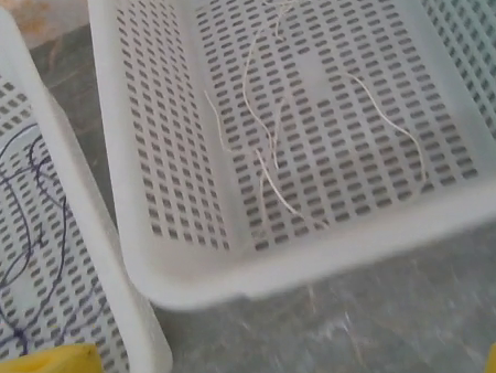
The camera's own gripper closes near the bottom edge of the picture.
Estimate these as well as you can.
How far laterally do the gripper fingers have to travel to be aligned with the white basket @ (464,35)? Right: 4.8in.
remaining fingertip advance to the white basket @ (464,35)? About 9.9in.
